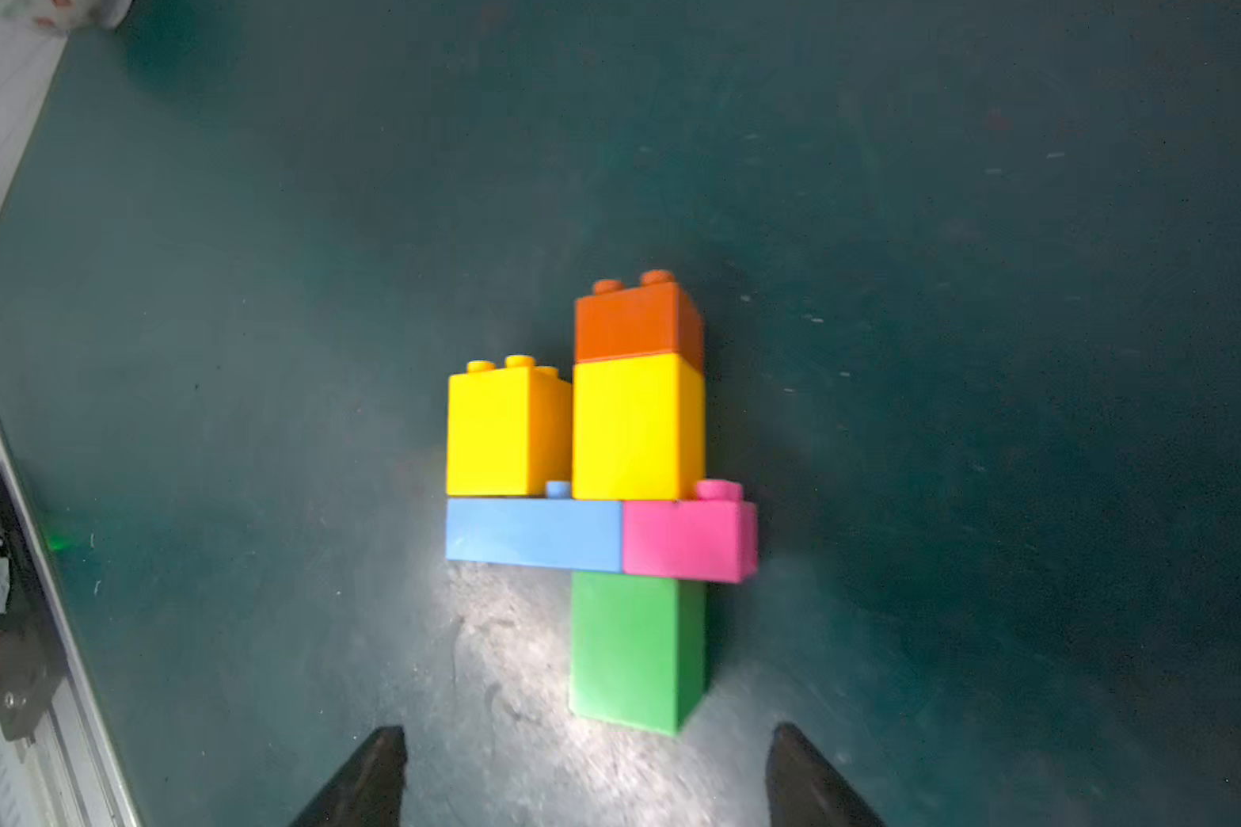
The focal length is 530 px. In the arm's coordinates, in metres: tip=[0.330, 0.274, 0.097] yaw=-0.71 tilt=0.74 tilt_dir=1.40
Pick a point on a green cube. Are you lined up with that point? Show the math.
Green cube: pixel (637, 648)
Where the gripper would land if it went straight down: (659, 688)
Gap right in the picture ≈ -0.006 m
Gap up in the picture ≈ 0.009 m
Picture right, in the arm's axes = (cos(yaw), sin(yaw)) = (cos(-0.71), sin(-0.71)) = (0.758, -0.652)
Picture up, in the arm's axes = (-sin(yaw), cos(yaw)) = (0.652, 0.758)
Move = gap right × picture right + gap up × picture up = -0.006 × (0.758, -0.652) + 0.009 × (0.652, 0.758) = (0.001, 0.011) m
Goal = tip + move = (0.330, 0.274) + (0.001, 0.011) = (0.331, 0.285) m
Length of the move = √(0.001² + 0.011²) = 0.011 m
Lined up (within 0.02 m)? 0.011 < 0.02, so yes
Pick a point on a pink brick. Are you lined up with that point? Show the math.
Pink brick: pixel (690, 539)
Where the gripper would land if it went straight down: (659, 688)
Gap right in the picture ≈ 0.011 m
Gap up in the picture ≈ 0.037 m
Picture right, in the arm's axes = (cos(yaw), sin(yaw)) = (cos(-0.71), sin(-0.71)) = (0.758, -0.652)
Picture up, in the arm's axes = (-sin(yaw), cos(yaw)) = (0.652, 0.758)
Move = gap right × picture right + gap up × picture up = 0.011 × (0.758, -0.652) + 0.037 × (0.652, 0.758) = (0.032, 0.021) m
Goal = tip + move = (0.330, 0.274) + (0.032, 0.021) = (0.362, 0.295) m
Length of the move = √(0.032² + 0.021²) = 0.038 m
Lined up (within 0.02 m)? 0.038 ≥ 0.02, so no
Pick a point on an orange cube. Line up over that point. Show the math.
Orange cube: pixel (637, 325)
Where the gripper would land if it went straight down: (659, 688)
Gap right in the picture ≈ -0.002 m
Gap up in the picture ≈ 0.094 m
Picture right, in the arm's axes = (cos(yaw), sin(yaw)) = (cos(-0.71), sin(-0.71)) = (0.758, -0.652)
Picture up, in the arm's axes = (-sin(yaw), cos(yaw)) = (0.652, 0.758)
Move = gap right × picture right + gap up × picture up = -0.002 × (0.758, -0.652) + 0.094 × (0.652, 0.758) = (0.060, 0.073) m
Goal = tip + move = (0.330, 0.274) + (0.060, 0.073) = (0.390, 0.347) m
Length of the move = √(0.060² + 0.073²) = 0.094 m
Lined up already (within 0.02 m)? 0.094 ≥ 0.02, so no
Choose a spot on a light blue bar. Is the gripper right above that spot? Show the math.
Light blue bar: pixel (532, 535)
Where the gripper would land if it went straight down: (659, 688)
Gap right in the picture ≈ -0.037 m
Gap up in the picture ≈ 0.039 m
Picture right, in the arm's axes = (cos(yaw), sin(yaw)) = (cos(-0.71), sin(-0.71)) = (0.758, -0.652)
Picture up, in the arm's axes = (-sin(yaw), cos(yaw)) = (0.652, 0.758)
Move = gap right × picture right + gap up × picture up = -0.037 × (0.758, -0.652) + 0.039 × (0.652, 0.758) = (-0.003, 0.054) m
Goal = tip + move = (0.330, 0.274) + (-0.003, 0.054) = (0.327, 0.328) m
Length of the move = √((-0.003)² + 0.054²) = 0.054 m
Lined up (within 0.02 m)? 0.054 ≥ 0.02, so no
